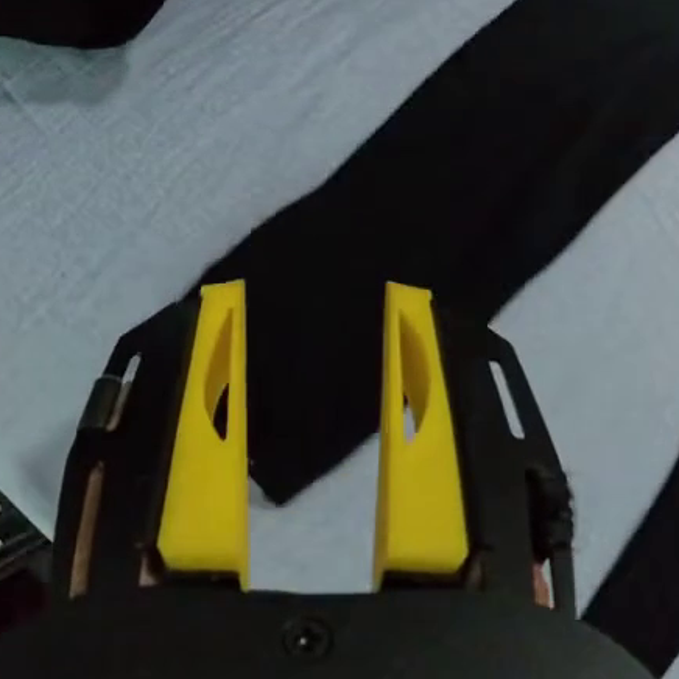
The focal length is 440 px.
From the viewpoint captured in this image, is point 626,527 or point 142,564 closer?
point 142,564

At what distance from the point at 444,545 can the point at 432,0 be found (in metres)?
0.38

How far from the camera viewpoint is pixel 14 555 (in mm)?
607

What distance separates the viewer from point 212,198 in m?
0.25

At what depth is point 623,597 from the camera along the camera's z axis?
0.25 meters

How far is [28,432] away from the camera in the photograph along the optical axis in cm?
23.1

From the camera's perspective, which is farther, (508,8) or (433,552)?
(508,8)

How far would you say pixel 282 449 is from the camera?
0.24 metres

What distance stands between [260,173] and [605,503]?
31.7 cm

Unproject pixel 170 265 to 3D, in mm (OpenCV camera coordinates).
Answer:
(-101, -44, 247)

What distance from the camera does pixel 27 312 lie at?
9.29 inches

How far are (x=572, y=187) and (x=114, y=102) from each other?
13.00 inches

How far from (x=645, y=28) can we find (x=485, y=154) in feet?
0.91

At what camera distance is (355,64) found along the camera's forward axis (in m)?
0.27

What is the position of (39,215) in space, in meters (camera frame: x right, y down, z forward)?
(-0.200, -0.080, 0.241)

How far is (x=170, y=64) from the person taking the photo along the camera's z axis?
258 mm

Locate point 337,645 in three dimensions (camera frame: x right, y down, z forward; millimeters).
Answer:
(0, 39, 49)

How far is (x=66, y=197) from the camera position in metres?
0.24

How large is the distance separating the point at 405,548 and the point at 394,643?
0.060ft

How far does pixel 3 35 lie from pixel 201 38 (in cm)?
17.7

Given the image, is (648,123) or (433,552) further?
(648,123)
